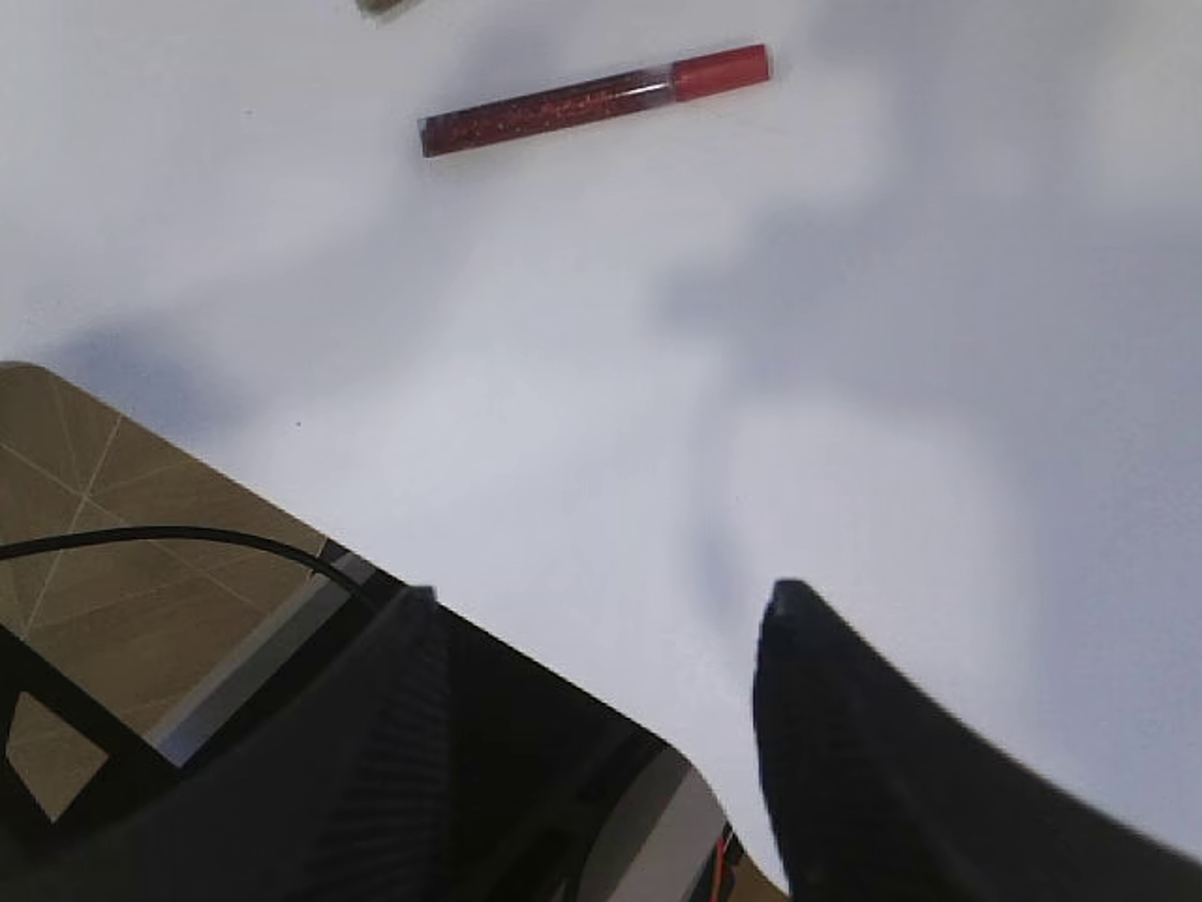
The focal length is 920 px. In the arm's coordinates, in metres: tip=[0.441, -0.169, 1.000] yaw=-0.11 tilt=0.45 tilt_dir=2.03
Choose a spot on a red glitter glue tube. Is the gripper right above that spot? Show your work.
Red glitter glue tube: at (686, 79)
Spot straight below the gripper: (733, 455)
Error right in the picture ~ -0.018 m
Error up in the picture ~ 0.133 m
Picture right, in the arm's axes = (cos(yaw), sin(yaw)) = (cos(-0.11), sin(-0.11)) = (0.994, -0.110)
Picture up, in the arm's axes = (-sin(yaw), cos(yaw)) = (0.110, 0.994)
Move = error right * picture right + error up * picture up = -0.018 * (0.994, -0.110) + 0.133 * (0.110, 0.994) = (-0.003, 0.134) m
New position = tip + move = (0.441, -0.169) + (-0.003, 0.134) = (0.438, -0.035) m
Distance to move = sqrt((-0.003)**2 + 0.134**2) = 0.134 m
Lined up (within 0.02 m)? 0.134 >= 0.02, so no
